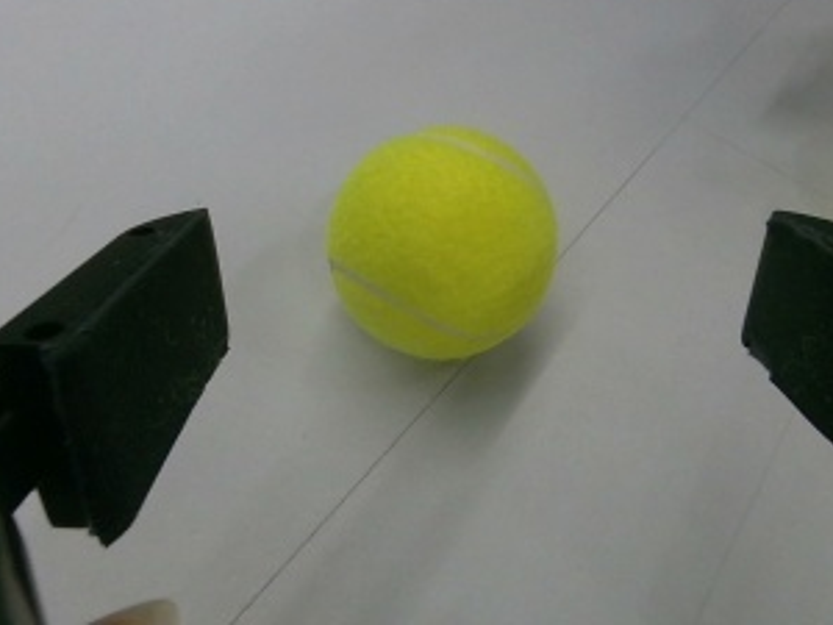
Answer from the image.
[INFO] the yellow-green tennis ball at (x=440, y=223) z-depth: 0.15 m
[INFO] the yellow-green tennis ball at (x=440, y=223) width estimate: 0.06 m
